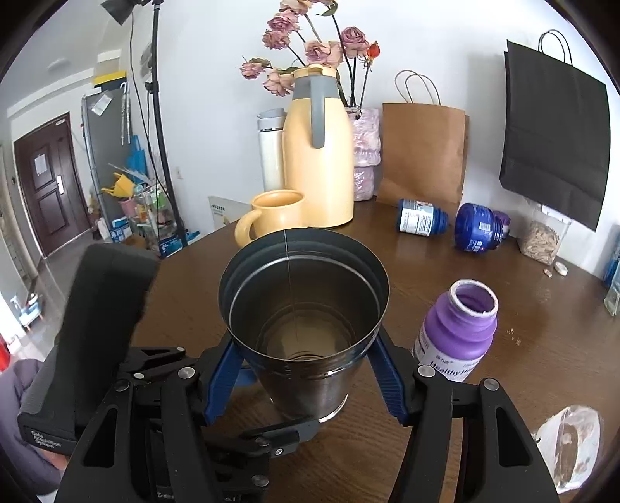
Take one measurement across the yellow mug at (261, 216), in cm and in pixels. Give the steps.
Physical size ~ 10.9 cm
Endpoints: (237, 224), (302, 204)
Apparent size = sqrt((302 - 237)**2 + (224 - 204)**2) = 68 px
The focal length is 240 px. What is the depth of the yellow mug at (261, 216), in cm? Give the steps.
Distance = focal length * physical size / apparent size = 240 * 10.9 / 68 = 38.5 cm
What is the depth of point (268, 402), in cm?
18.0
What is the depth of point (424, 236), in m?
0.42
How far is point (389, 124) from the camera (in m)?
0.47
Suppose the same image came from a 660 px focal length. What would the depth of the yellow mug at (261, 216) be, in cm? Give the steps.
Distance = focal length * physical size / apparent size = 660 * 10.9 / 68 = 105.8 cm
